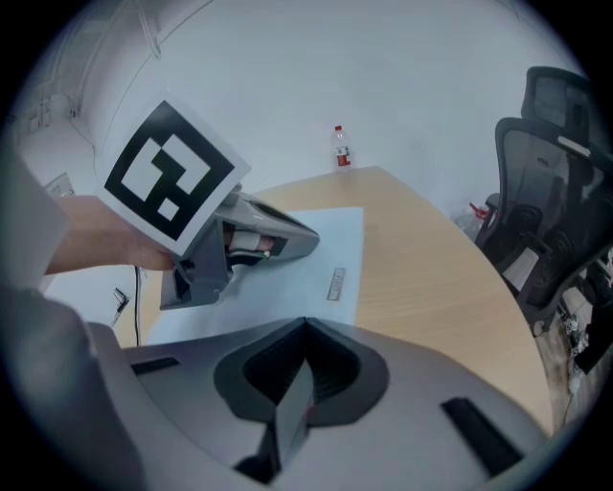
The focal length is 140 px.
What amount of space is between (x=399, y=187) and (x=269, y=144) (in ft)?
2.248

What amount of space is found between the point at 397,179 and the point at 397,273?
471 millimetres

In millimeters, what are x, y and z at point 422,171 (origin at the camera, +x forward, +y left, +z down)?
(640, -653, -419)

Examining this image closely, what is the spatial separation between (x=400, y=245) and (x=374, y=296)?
11.4 cm

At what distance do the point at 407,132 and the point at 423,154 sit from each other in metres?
0.154

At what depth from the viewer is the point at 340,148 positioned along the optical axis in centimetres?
62.9

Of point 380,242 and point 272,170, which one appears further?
point 272,170

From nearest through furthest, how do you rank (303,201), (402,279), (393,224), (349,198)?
(402,279) < (393,224) < (349,198) < (303,201)

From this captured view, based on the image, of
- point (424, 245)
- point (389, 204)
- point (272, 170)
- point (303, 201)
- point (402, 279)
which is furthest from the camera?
point (272, 170)

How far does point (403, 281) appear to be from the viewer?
6.76 inches

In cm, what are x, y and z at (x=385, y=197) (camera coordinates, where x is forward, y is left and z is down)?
(38.1, -22.6, -13.9)

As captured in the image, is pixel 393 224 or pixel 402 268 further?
pixel 393 224

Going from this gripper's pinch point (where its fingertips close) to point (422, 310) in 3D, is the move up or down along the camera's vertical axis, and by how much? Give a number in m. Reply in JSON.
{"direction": "down", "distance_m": 0.024}

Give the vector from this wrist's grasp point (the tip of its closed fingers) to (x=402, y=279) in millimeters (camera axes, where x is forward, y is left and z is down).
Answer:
(68, -137, -5)

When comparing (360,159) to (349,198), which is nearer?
(349,198)

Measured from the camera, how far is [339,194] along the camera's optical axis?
18.92 inches

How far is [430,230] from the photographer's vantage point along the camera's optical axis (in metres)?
0.230

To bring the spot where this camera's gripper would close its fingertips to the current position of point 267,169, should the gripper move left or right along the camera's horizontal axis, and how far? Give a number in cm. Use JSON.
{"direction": "left", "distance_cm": 23.1}

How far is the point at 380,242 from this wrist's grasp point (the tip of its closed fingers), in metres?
0.204

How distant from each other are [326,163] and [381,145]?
1.024 feet

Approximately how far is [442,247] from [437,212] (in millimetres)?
134

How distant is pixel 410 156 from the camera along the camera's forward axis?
61.3 centimetres

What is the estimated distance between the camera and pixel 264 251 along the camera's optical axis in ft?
0.424

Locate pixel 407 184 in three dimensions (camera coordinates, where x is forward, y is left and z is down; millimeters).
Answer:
(705, -576, -349)

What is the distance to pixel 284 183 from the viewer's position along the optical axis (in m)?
0.820

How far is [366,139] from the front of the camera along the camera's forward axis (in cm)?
61.2

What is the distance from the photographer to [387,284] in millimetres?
178
